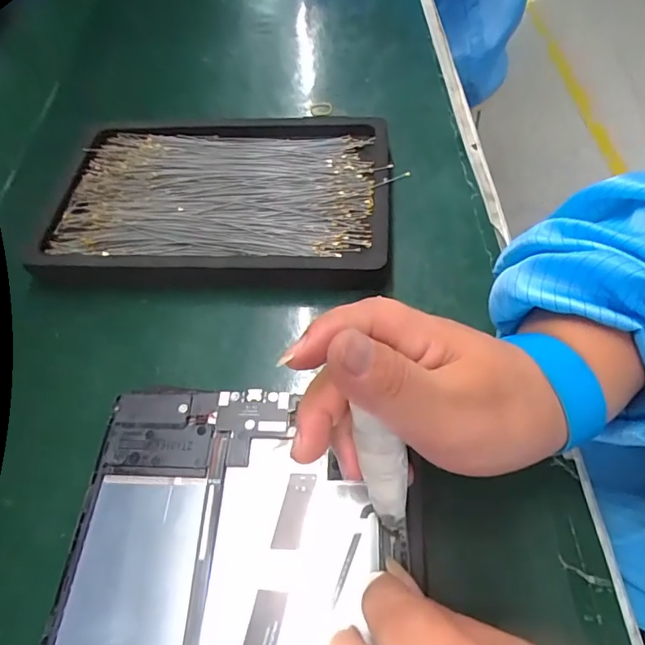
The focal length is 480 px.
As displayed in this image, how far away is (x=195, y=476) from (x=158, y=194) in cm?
21.3

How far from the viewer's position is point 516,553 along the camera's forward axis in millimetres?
224

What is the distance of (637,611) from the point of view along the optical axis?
0.216m

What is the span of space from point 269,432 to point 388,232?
0.160m

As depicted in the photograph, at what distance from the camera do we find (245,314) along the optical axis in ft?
1.022

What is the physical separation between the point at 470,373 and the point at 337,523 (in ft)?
0.315

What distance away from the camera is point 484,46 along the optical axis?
74.4 cm

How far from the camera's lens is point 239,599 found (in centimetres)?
20.0

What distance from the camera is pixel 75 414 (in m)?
0.285

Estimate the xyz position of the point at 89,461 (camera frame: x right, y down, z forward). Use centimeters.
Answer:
(-13.1, 7.8, 27.1)

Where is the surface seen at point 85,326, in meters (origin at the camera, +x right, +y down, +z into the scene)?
(-0.154, 0.003, 0.315)

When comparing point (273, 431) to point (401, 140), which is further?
point (401, 140)

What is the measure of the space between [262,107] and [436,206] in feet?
0.694

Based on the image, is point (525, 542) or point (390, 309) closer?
point (390, 309)

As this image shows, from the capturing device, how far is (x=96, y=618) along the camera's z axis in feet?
0.663

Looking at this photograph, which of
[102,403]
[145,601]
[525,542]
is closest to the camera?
[145,601]

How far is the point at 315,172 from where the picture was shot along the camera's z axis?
35.0cm

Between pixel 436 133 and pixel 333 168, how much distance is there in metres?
0.104

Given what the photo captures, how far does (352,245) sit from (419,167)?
10.2 cm

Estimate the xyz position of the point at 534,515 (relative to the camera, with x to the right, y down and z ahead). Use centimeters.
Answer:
(10.1, 9.2, 23.1)

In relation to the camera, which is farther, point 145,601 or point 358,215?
point 358,215

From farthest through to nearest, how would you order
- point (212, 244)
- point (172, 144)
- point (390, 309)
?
point (172, 144), point (212, 244), point (390, 309)

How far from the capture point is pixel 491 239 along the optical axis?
0.325 metres
